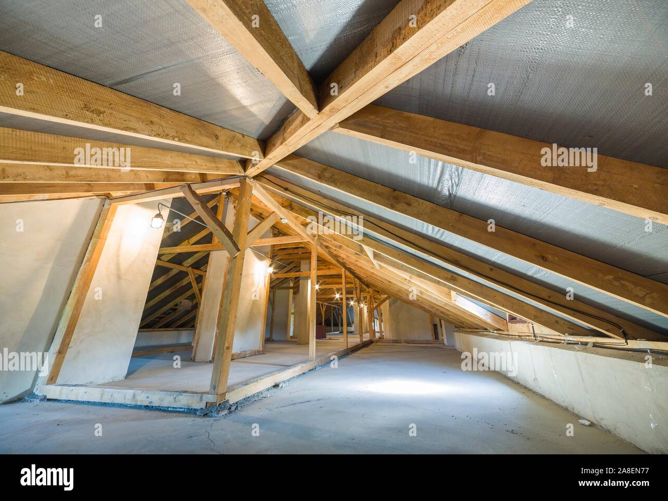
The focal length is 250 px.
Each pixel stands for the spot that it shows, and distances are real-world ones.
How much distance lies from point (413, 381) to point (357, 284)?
259 inches

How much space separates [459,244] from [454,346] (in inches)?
347

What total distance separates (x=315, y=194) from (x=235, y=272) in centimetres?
134

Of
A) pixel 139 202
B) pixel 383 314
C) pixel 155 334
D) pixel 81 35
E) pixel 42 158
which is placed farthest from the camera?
pixel 383 314

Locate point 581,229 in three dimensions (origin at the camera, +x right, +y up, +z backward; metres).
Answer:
(1.50, 0.13, -1.51)

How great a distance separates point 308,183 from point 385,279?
4697mm

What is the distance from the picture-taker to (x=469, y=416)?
2.37 m

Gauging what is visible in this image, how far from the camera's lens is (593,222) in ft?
4.66

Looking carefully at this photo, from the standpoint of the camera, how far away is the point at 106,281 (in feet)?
11.1

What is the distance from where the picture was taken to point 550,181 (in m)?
1.13

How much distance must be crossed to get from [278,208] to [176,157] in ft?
5.64

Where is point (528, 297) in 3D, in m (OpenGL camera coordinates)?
(1.78, -0.43, -2.30)

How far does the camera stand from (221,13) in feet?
2.78

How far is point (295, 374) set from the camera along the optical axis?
13.4ft

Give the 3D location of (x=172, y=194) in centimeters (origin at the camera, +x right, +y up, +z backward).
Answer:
(-223, 77, -348)

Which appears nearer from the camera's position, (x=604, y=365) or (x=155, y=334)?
(x=604, y=365)

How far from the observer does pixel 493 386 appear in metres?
3.56

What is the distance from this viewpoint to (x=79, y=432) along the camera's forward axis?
1.97m

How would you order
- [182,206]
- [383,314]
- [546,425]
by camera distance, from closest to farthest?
[546,425] → [182,206] → [383,314]

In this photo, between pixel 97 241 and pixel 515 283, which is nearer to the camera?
pixel 515 283

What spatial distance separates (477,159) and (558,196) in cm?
55

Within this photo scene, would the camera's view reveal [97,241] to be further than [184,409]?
Yes

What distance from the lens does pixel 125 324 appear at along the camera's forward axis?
3.54 m
